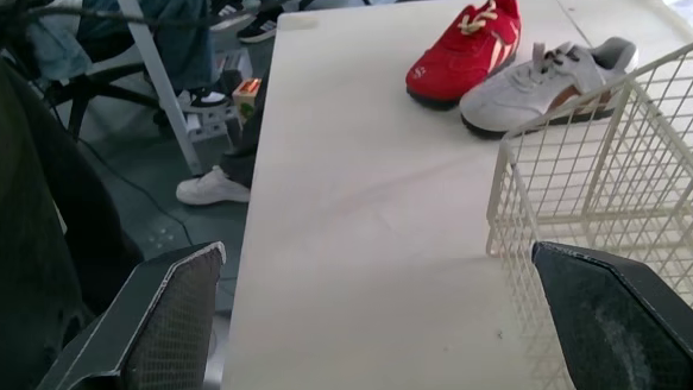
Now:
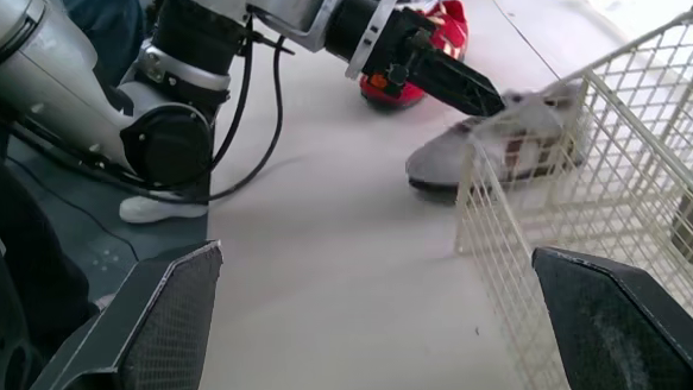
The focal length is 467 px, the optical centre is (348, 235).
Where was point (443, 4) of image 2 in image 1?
[495, 0]
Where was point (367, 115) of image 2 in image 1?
[411, 111]
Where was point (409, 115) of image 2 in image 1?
[453, 113]
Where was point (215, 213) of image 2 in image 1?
[254, 202]
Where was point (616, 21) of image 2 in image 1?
[687, 18]
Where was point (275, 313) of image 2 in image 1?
[303, 301]
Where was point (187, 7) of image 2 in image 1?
moved
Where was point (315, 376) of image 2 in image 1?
[335, 365]
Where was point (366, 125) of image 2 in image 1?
[408, 118]
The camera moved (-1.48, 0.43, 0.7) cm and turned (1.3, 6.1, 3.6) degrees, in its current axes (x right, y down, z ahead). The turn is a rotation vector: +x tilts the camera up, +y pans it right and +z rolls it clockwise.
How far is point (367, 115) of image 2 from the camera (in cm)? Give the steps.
Match in image 1: (411, 111)
Lens distortion: small
Corrected for the turn = (411, 111) rotated by (-1.3, -6.1, -3.6) degrees = (353, 121)
Shift in x = 353 - 367 = -14 px
Pixels from centre = 353 - 348 = 5 px
Depth = (focal length * move right - pixels from centre * move ahead) / shift = (467 * (-1.48) - 5 * 0.7) / (-14) = (-691.16 - 3.5) / (-14) = -694.66 / (-14) = 49.6 cm
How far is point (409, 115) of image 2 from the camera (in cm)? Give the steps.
Match in image 1: (453, 113)
Lens distortion: small
Corrected for the turn = (453, 113) rotated by (-1.3, -6.1, -3.6) degrees = (394, 122)
Shift in x = 394 - 409 = -15 px
Pixels from centre = 394 - 348 = 46 px
Depth = (focal length * move right - pixels from centre * move ahead) / shift = (467 * (-1.48) - 46 * 0.7) / (-15) = (-691.16 - 32.2) / (-15) = -723.36 / (-15) = 48.2 cm
